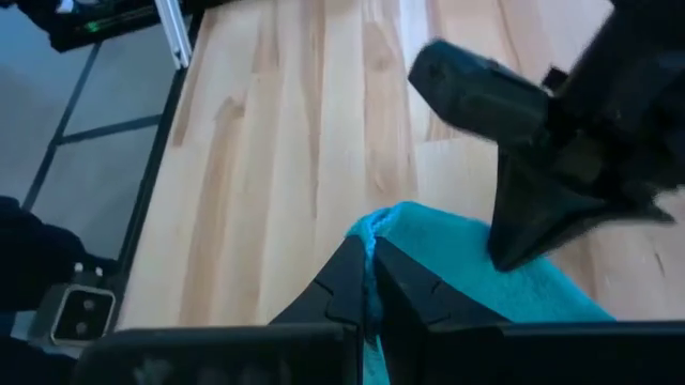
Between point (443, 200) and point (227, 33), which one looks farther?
point (227, 33)

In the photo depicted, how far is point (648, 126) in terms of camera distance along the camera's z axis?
128mm

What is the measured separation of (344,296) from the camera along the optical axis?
67mm

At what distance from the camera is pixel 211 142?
15.03 inches

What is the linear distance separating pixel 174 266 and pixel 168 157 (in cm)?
13.4

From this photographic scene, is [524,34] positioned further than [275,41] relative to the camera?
No

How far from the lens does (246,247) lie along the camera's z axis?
1.020 feet

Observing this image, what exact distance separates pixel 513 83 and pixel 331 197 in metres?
0.20

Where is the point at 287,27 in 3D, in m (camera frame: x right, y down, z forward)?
(-0.067, -0.207, 0.433)

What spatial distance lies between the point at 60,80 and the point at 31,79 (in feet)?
1.00

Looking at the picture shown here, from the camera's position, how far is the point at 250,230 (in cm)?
31.8

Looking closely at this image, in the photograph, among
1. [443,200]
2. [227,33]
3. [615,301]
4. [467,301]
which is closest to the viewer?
[467,301]

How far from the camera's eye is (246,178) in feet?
1.13

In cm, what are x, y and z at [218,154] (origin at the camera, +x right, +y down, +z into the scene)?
(-13.0, -4.1, 37.0)

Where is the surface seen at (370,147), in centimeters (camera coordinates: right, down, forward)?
(2.8, -4.2, 32.0)

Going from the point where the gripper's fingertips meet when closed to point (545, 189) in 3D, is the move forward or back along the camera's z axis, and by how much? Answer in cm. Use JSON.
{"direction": "forward", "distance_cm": 4.6}

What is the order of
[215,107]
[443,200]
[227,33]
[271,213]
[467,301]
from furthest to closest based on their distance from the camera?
[227,33] > [215,107] > [271,213] > [443,200] > [467,301]

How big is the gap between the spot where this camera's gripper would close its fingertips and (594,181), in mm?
107

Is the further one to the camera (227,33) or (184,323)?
(227,33)

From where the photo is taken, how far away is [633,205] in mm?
156

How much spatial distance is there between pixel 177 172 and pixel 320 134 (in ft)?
0.54

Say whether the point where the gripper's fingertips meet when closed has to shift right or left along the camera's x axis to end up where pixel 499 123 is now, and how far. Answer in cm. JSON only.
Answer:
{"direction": "right", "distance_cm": 4.5}

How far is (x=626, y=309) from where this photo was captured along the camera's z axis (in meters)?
0.21

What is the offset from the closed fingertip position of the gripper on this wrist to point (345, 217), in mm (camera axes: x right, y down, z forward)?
(-7, 3, 187)

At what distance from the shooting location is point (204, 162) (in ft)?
1.22

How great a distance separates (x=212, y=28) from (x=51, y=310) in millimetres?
386
